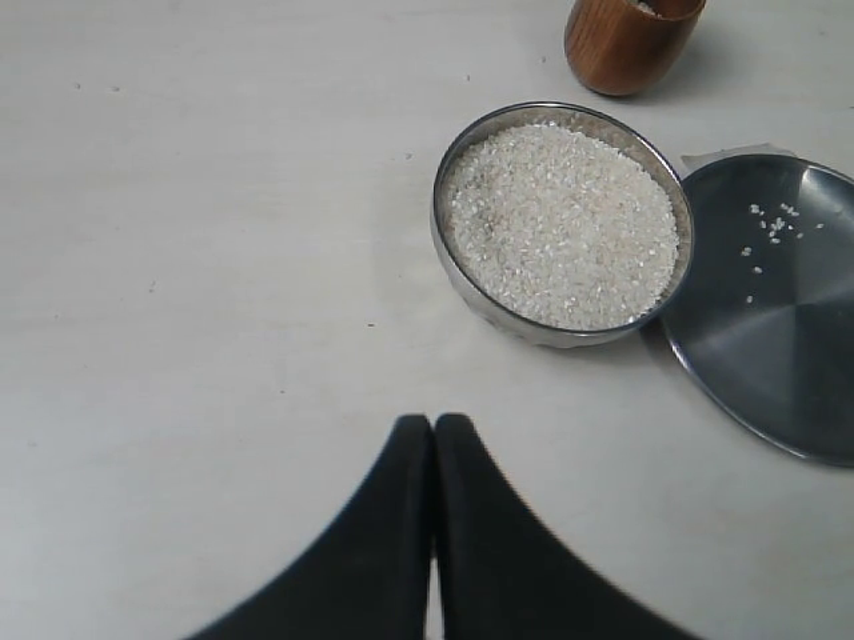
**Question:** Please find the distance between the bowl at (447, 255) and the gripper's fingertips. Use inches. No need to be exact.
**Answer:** 8 inches

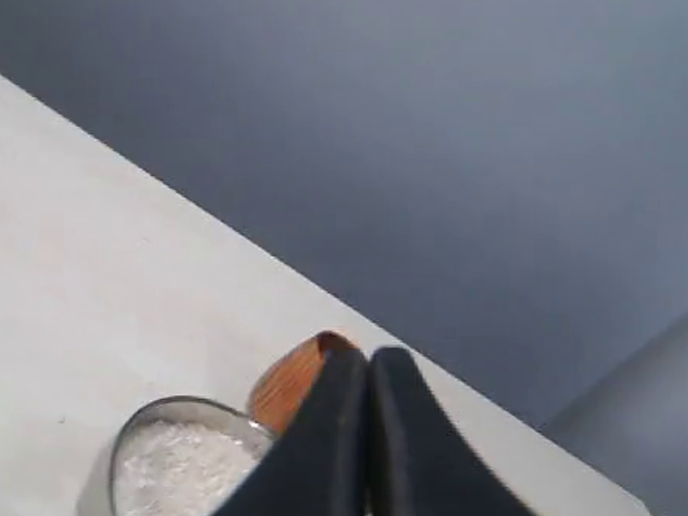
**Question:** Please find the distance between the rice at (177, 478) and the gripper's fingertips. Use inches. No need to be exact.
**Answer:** 11 inches

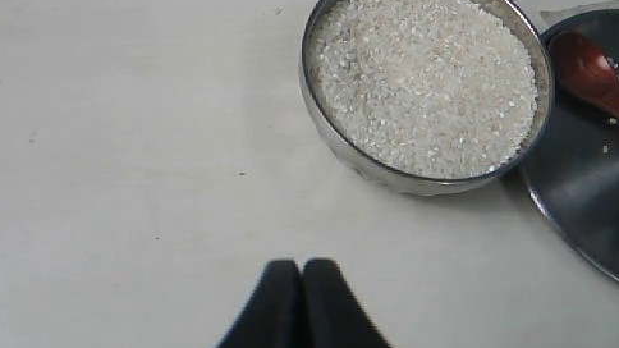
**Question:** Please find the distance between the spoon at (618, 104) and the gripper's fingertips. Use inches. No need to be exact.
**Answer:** 14 inches

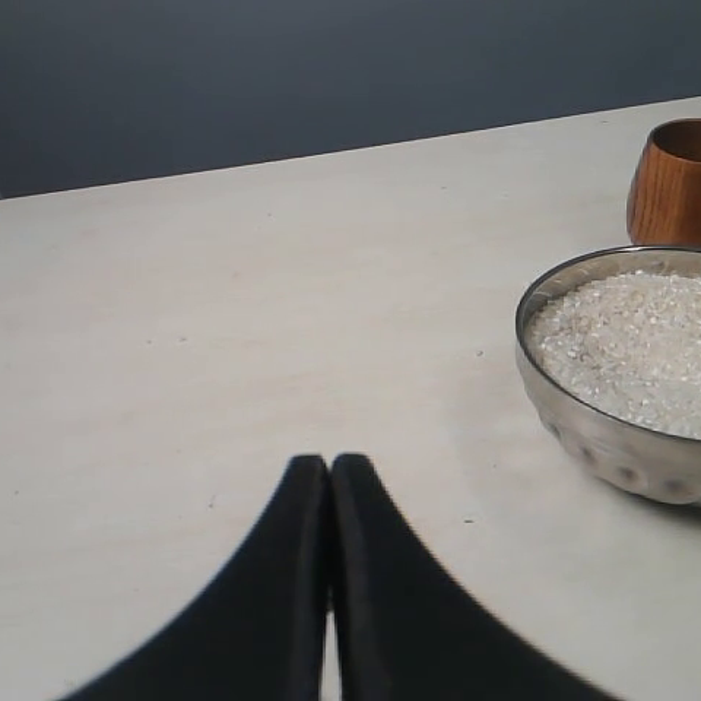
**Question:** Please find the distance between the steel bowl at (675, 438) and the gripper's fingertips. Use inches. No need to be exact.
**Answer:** 7 inches

